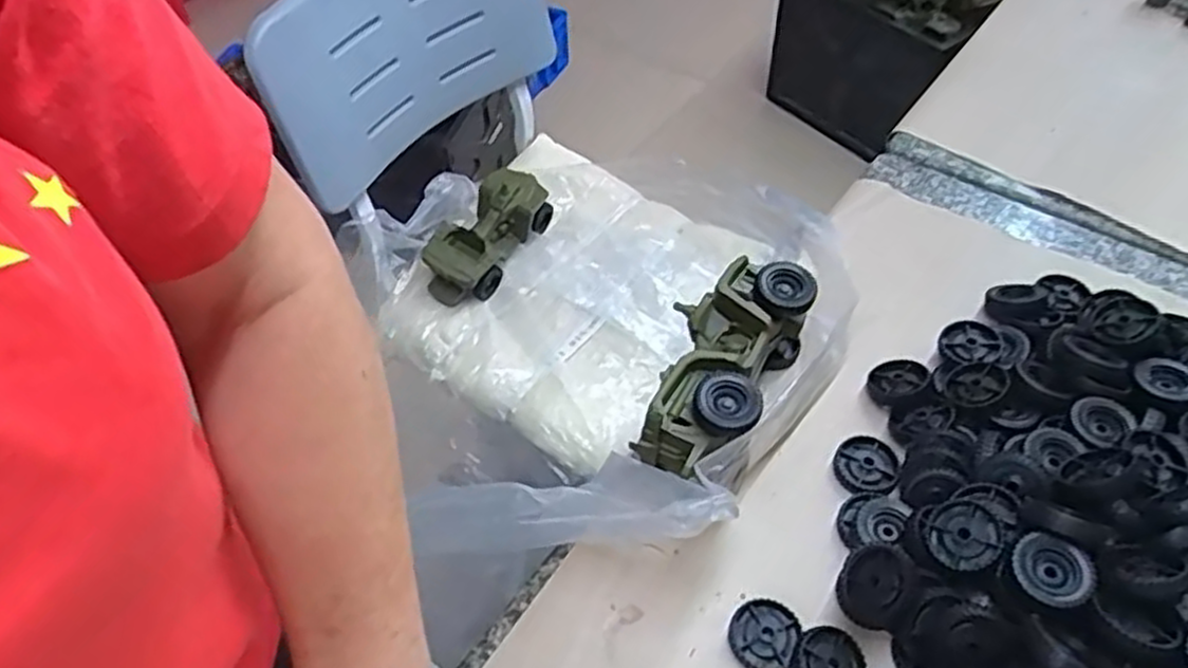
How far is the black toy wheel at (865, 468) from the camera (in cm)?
57.1
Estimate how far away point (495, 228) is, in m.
0.951
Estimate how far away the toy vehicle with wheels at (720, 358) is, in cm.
58.5
